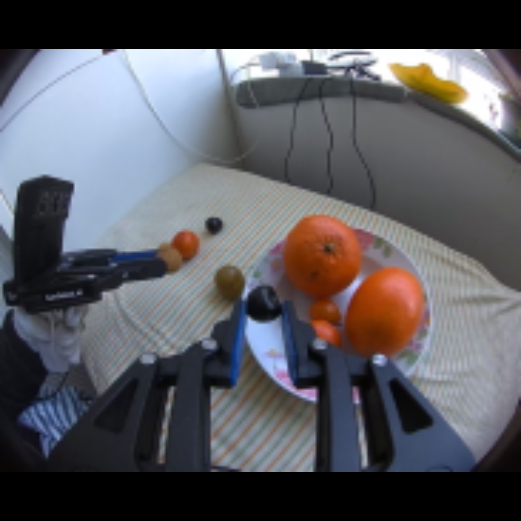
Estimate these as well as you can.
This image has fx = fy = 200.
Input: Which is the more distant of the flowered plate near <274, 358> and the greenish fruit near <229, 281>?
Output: the greenish fruit
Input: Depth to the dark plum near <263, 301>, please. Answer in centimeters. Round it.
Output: 11 cm
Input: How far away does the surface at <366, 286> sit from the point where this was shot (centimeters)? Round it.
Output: 13 cm
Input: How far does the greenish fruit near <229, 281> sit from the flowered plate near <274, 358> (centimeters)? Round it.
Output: 9 cm
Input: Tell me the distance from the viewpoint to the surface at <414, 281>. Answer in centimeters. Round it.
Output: 12 cm
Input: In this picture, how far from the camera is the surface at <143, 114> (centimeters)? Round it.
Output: 30 cm
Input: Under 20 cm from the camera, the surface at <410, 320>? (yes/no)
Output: yes
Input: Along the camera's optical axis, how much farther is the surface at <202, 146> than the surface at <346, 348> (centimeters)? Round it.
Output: 32 cm
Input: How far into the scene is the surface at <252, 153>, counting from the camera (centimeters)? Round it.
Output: 53 cm
